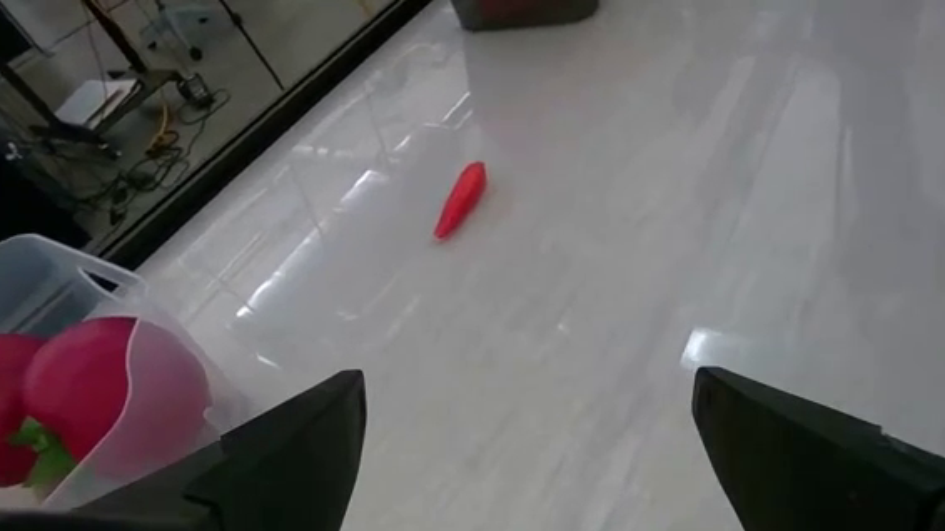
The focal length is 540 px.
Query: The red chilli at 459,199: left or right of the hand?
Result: left
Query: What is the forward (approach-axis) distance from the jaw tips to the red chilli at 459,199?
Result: about 23.4 cm
